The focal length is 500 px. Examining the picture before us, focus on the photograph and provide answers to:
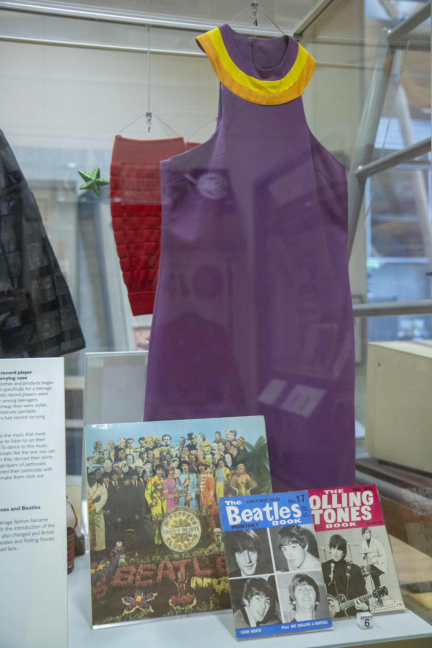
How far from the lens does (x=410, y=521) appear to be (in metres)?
0.97

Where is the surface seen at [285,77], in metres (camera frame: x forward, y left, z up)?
(0.95, -0.13, 0.47)

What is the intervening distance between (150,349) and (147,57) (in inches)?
23.3

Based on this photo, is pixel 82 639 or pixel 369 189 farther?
pixel 369 189

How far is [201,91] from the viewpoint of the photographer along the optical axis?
101 centimetres

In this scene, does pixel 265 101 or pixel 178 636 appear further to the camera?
pixel 265 101

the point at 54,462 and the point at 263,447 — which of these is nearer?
the point at 54,462

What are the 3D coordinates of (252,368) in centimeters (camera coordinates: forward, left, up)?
(95, -7, -8)

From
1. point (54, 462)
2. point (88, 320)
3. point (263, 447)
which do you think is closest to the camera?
point (54, 462)

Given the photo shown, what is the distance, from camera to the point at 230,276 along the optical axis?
3.10 ft

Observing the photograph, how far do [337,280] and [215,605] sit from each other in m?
0.63

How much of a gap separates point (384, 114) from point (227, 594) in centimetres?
100

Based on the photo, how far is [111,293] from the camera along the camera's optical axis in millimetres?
1073

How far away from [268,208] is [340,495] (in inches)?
21.1

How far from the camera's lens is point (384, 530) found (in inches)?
32.5

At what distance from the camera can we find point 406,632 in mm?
760

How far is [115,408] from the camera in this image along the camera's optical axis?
99 centimetres

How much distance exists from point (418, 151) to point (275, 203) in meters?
0.30

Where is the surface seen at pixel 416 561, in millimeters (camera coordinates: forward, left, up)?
(896, -361, -427)

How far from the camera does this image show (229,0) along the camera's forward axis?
968 mm

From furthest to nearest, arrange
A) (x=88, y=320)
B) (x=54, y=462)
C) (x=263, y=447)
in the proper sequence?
(x=88, y=320) → (x=263, y=447) → (x=54, y=462)

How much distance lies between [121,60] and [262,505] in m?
0.89

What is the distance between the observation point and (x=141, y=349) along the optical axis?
1068mm
